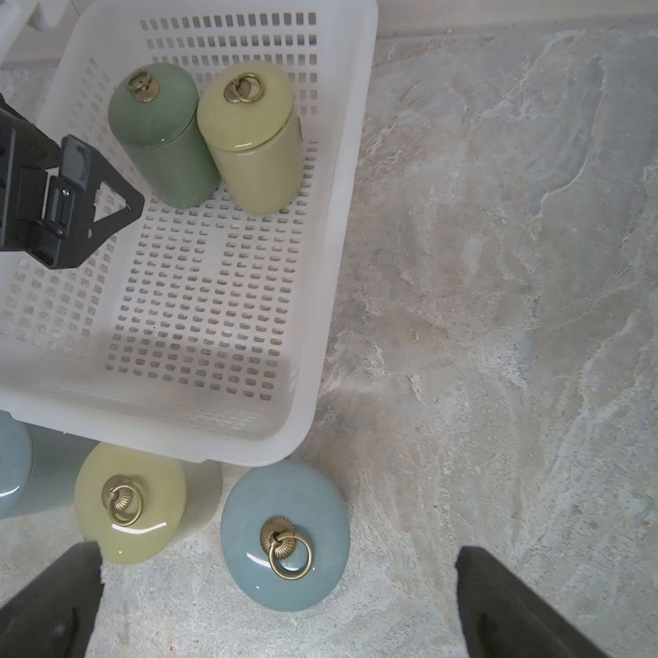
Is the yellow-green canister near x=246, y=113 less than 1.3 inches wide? No.
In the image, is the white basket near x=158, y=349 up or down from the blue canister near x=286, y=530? Up.
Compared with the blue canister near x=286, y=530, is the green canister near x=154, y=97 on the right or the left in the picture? Left.
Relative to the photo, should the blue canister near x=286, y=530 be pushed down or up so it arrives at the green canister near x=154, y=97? Up.
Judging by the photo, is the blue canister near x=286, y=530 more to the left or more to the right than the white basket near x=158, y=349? Right.
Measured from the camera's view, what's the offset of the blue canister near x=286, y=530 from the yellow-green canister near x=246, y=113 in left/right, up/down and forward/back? Right: 1.2 inches, then down: 10.5 inches, then back: 2.8 inches.
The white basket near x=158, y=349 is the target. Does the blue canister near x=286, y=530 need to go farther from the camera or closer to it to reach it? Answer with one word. Farther.
